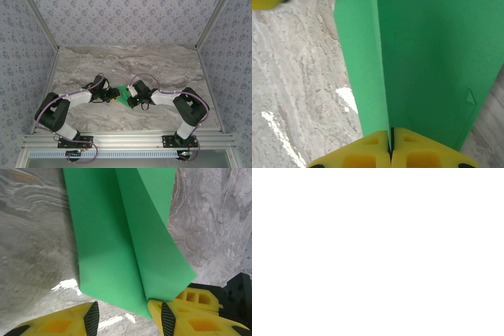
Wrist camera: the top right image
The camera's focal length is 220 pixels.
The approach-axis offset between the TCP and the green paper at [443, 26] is 3 cm.
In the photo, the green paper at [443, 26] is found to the right of the gripper.
